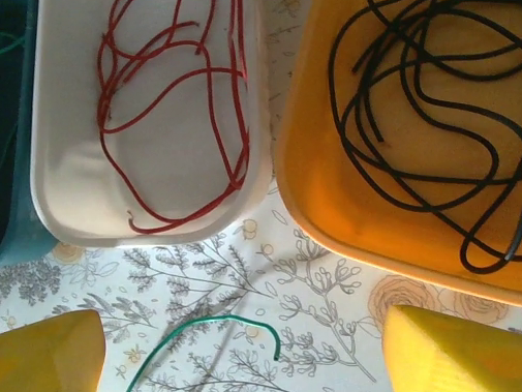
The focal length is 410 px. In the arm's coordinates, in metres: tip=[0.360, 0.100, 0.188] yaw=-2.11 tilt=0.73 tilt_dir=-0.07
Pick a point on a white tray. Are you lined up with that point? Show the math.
White tray: pixel (75, 176)
Where the gripper would land if lowered vertically: (345, 281)
Error right in the picture ≈ -0.182 m
Error up in the picture ≈ 0.075 m
Picture right, in the arm's axes = (cos(yaw), sin(yaw)) = (cos(-2.11), sin(-2.11)) = (-0.513, -0.858)
Picture up, in the arm's axes = (-sin(yaw), cos(yaw)) = (0.858, -0.513)
Move = error right × picture right + error up × picture up = -0.182 × (-0.513, -0.858) + 0.075 × (0.858, -0.513) = (0.158, 0.118) m
Goal = tip + move = (0.360, 0.100) + (0.158, 0.118) = (0.518, 0.218) m
Distance to move = √(0.158² + 0.118²) = 0.197 m
Lined up (within 0.02 m)? 0.197 ≥ 0.02, so no
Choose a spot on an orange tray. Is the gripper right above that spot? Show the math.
Orange tray: pixel (318, 164)
Where the gripper would land if lowered vertically: (345, 281)
Error right in the picture ≈ -0.008 m
Error up in the picture ≈ 0.070 m
Picture right, in the arm's axes = (cos(yaw), sin(yaw)) = (cos(-2.11), sin(-2.11)) = (-0.513, -0.858)
Picture up, in the arm's axes = (-sin(yaw), cos(yaw)) = (0.858, -0.513)
Move = error right × picture right + error up × picture up = -0.008 × (-0.513, -0.858) + 0.070 × (0.858, -0.513) = (0.064, -0.029) m
Goal = tip + move = (0.360, 0.100) + (0.064, -0.029) = (0.424, 0.071) m
Distance to move = √(0.064² + (-0.029)²) = 0.070 m
Lined up (within 0.02 m)? 0.070 ≥ 0.02, so no
